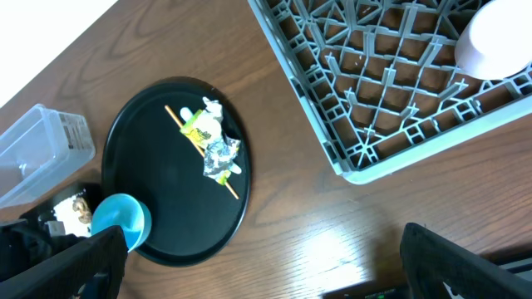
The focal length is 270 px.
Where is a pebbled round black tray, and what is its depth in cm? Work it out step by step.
Position in the image: (152, 161)
Edges: (134, 96), (222, 247)
Size in the image = sqrt((222 - 134)**2 + (247 - 96)**2) = 175 px
True size ~ 35.6 cm
Distance from the camera = focal length * true size / size in the image = 270 * 35.6 / 175 = 54.9 cm
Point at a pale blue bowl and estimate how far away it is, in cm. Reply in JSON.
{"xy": [120, 211], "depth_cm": 55.0}
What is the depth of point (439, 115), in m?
0.368
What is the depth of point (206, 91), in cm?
51.3
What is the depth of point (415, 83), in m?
0.380
